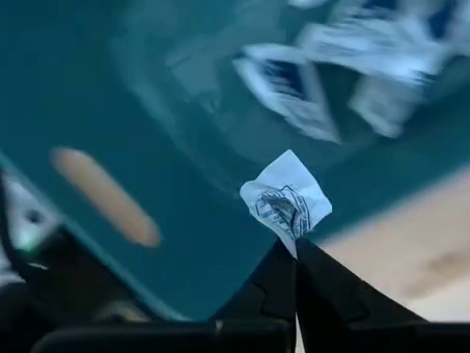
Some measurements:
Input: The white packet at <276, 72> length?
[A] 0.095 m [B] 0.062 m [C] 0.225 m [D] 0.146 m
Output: [B] 0.062 m
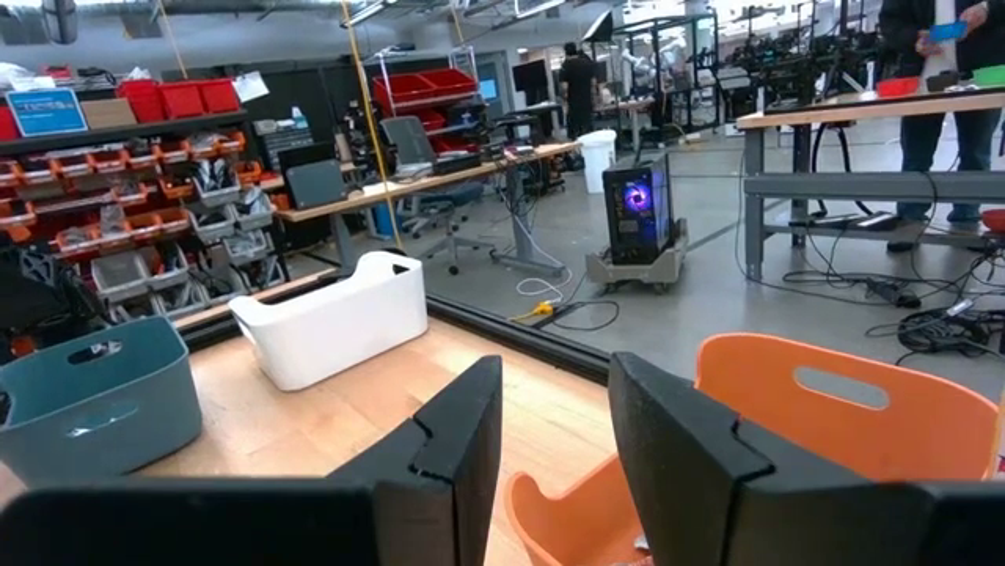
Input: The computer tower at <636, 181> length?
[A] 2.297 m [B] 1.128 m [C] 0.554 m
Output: [C] 0.554 m
